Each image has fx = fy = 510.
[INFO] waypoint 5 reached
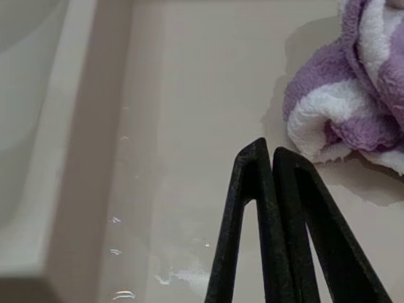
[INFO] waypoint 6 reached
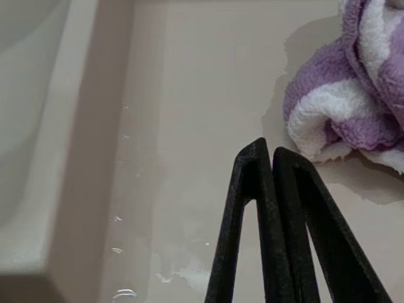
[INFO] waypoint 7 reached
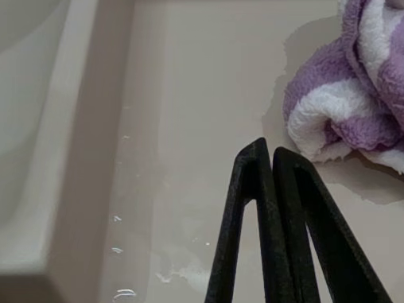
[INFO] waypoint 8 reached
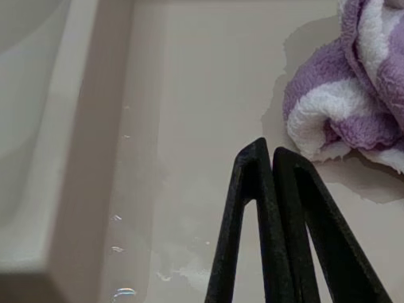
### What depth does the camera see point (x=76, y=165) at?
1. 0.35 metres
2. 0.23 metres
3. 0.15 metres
2.

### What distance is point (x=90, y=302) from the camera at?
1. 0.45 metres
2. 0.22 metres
2.

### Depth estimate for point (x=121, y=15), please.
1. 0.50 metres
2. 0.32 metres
2.

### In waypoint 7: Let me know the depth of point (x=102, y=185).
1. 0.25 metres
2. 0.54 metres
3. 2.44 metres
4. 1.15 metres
1.

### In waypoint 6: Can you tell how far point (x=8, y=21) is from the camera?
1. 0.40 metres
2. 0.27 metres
1.

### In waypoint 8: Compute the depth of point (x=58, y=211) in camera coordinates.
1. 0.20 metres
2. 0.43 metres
1.

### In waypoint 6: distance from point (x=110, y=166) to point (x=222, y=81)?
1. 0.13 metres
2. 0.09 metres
2.

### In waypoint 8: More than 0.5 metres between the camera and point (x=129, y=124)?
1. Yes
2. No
2.

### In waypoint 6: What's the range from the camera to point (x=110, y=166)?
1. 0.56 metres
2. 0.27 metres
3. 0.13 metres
2.

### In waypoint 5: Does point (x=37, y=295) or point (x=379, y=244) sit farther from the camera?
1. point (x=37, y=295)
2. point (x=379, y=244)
2.

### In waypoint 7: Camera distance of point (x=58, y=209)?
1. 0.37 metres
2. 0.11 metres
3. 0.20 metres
3.

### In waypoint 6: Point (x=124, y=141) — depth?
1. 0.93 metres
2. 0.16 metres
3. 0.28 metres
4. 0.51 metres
3.

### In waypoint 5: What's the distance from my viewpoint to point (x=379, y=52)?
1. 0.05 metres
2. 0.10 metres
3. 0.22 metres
3.

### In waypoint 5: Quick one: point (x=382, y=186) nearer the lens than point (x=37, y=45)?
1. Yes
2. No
1.

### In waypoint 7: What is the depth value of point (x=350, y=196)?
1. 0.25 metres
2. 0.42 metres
1.

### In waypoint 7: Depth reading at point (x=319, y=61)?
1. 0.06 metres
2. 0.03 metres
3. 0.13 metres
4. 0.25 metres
4.

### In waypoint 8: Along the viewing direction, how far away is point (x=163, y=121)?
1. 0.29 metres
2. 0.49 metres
1.

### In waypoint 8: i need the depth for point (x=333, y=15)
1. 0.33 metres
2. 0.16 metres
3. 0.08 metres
1.

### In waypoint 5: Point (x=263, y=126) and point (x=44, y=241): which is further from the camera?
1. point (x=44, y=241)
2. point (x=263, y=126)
2.

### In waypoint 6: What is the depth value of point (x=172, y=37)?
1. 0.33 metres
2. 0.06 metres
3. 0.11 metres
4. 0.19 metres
1.

